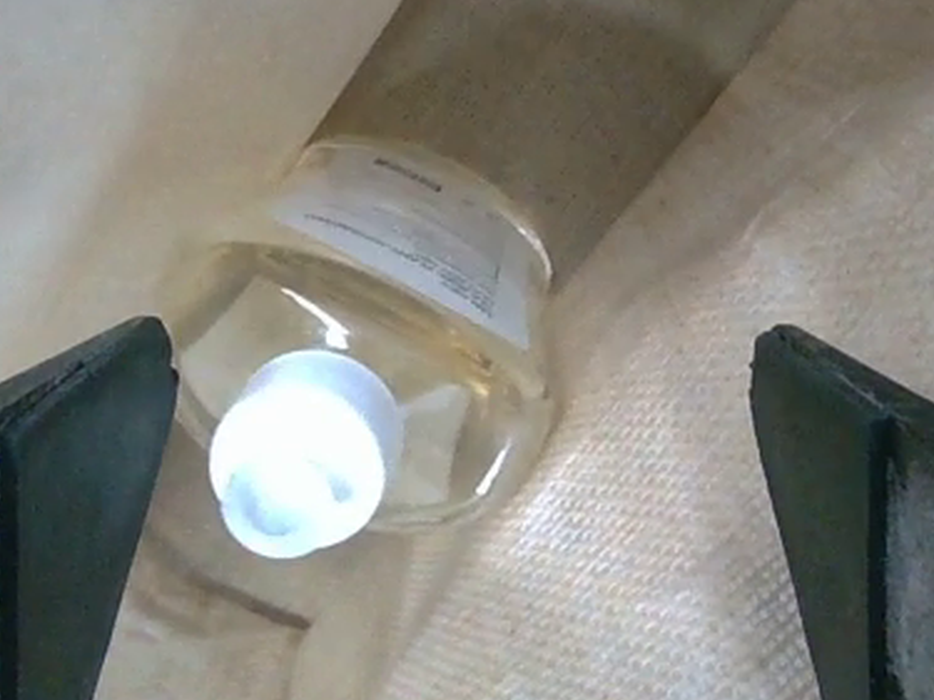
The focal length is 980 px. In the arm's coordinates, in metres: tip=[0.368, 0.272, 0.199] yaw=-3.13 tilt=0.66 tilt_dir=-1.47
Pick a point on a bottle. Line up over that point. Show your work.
Bottle: at (394, 350)
Where the gripper would land: (527, 146)
Offset right in the picture: about -0.019 m
Offset up in the picture: about -0.017 m
Picture right, in the arm's axes = (cos(yaw), sin(yaw)) = (cos(-3.13), sin(-3.13)) = (-1.000, -0.012)
Picture up, in the arm's axes = (-sin(yaw), cos(yaw)) = (0.012, -1.000)
Move = offset right * picture right + offset up * picture up = -0.019 * (-1.000, -0.012) + (-0.017) * (0.012, -1.000) = (0.019, 0.017) m
New position = tip + move = (0.368, 0.272) + (0.019, 0.017) = (0.387, 0.289) m
Length of the move = sqrt(0.019^2 + 0.017^2) = 0.025 m
Already lined up (within 0.02 m)? 0.025 >= 0.02, so no
